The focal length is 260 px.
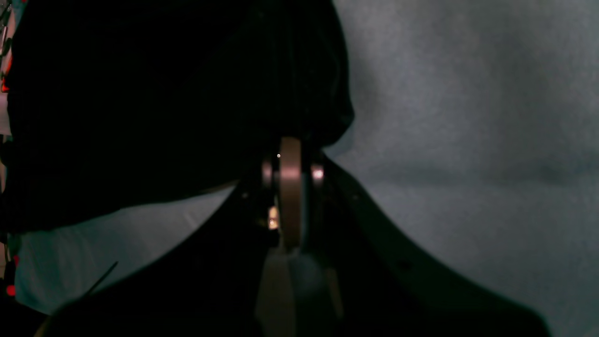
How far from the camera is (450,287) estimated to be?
0.164 ft

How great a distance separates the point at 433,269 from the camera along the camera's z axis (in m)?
0.055

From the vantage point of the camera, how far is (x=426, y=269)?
0.055 metres
